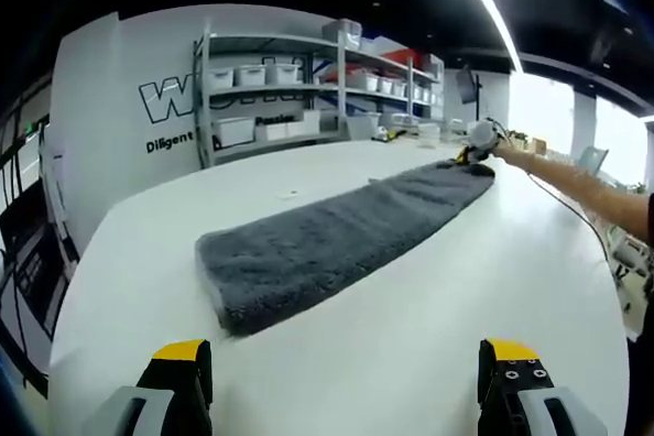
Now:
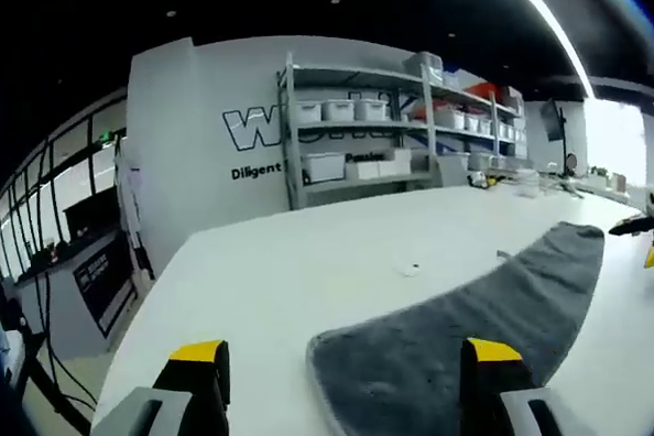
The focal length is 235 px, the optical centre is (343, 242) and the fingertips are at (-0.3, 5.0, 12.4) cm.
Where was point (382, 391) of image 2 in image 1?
[245, 260]
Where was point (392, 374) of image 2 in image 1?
[255, 250]
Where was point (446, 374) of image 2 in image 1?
[297, 248]
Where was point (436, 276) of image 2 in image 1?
[308, 197]
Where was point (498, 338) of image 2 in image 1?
[347, 229]
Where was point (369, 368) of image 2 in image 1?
[238, 248]
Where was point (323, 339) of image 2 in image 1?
[207, 237]
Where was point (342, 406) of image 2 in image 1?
[215, 271]
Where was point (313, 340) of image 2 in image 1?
[200, 238]
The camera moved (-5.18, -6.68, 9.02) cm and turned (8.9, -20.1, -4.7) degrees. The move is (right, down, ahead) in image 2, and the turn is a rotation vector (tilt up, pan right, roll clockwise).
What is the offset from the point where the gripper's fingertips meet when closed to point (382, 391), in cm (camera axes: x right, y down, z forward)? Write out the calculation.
Match in image 1: (245, 260)
Lens distortion: too large to triangulate
Estimated depth: about 15.6 cm
Right of the camera: about 3.1 cm
Down from the camera: about 11.8 cm
From the fingertips = (right, down, depth) - fingertips = (3.1, 11.8, 15.6) - (-0.3, 5.0, 12.4) = (3.4, 6.8, 3.2) cm
If I closed now, would that point be between the fingertips? no
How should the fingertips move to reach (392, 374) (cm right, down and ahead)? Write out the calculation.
Match in image 1: (255, 250)
Lens distortion: too large to triangulate
Estimated depth: about 17.1 cm
Right of the camera: about 4.1 cm
Down from the camera: about 11.1 cm
From the fingertips = (right, down, depth) - fingertips = (4.1, 11.1, 17.1) - (-0.3, 5.0, 12.4) = (4.4, 6.1, 4.7) cm
If I closed now, would that point be between the fingertips? no
